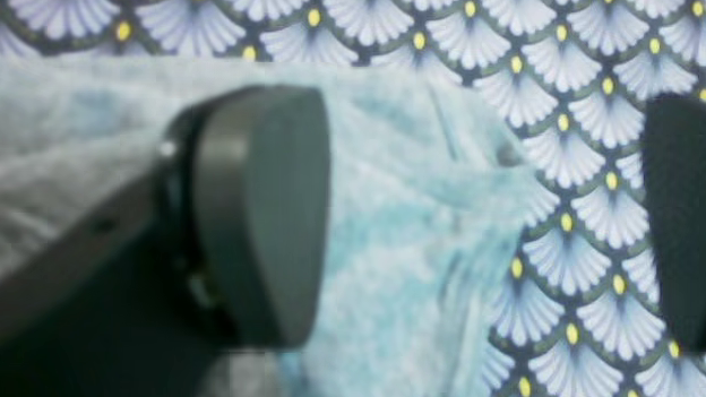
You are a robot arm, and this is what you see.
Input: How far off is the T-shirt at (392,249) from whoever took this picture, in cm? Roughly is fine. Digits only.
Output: 18
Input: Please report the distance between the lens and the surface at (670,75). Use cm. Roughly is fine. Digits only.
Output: 23
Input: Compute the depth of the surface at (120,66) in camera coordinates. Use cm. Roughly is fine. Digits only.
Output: 21
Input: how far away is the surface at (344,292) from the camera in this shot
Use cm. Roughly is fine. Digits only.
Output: 18
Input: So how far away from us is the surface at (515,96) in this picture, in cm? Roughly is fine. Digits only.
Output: 23
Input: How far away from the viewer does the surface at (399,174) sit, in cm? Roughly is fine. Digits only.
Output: 19
